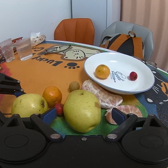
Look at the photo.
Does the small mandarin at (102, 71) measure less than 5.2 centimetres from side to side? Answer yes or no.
yes
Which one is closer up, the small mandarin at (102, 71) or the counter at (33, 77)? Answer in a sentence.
The nearer one is the small mandarin.
